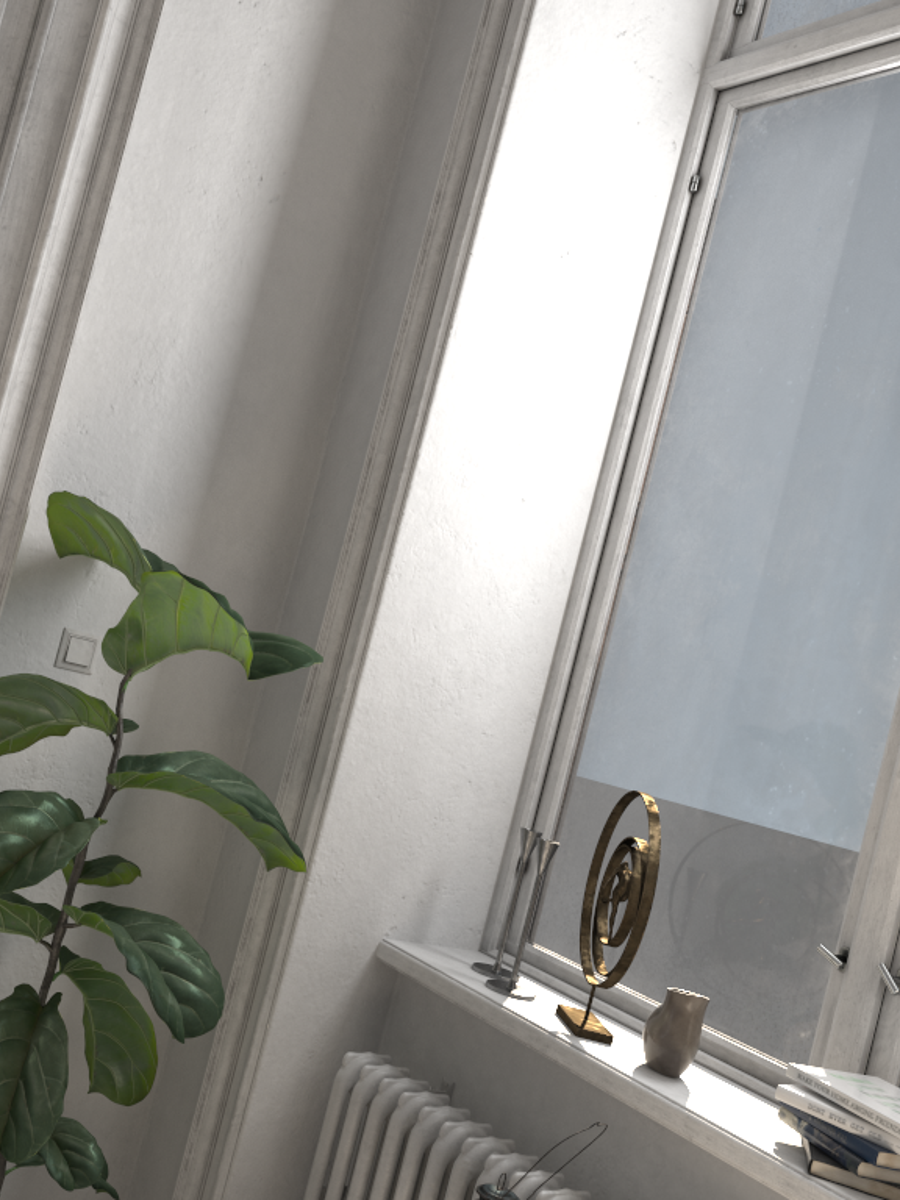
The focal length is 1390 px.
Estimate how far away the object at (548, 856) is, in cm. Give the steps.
Endpoints: (545, 840), (517, 998)
True span ≈ 29.9 cm
Span in the image = √((545 - 517)² + (998 - 840)²) = 160 px
Depth = focal length · true span / span in the image = 1390 · 29.9 / 160 = 259.8 cm
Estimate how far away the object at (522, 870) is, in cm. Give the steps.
Endpoints: (535, 830), (482, 974)
True span ≈ 29.9 cm
Span in the image = √((535 - 482)² + (974 - 830)²) = 153 px
Depth = focal length · true span / span in the image = 1390 · 29.9 / 153 = 271.6 cm
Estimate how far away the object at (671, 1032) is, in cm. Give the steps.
Endpoints: (682, 988), (662, 1075)
True span ≈ 14.6 cm
Span in the image = √((682 - 662)² + (1075 - 988)²) = 89 px
Depth = focal length · true span / span in the image = 1390 · 14.6 / 89 = 228.0 cm
